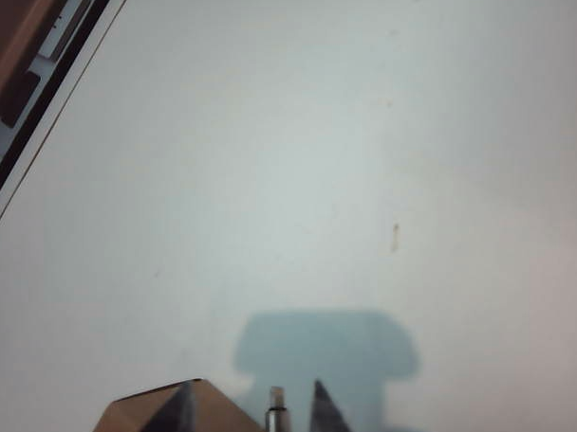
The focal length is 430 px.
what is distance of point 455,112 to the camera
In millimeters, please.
210 mm.

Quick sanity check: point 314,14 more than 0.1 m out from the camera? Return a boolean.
True

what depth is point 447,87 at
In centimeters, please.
21.4 cm.

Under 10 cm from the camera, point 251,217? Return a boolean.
False

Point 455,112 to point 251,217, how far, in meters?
0.118 m.

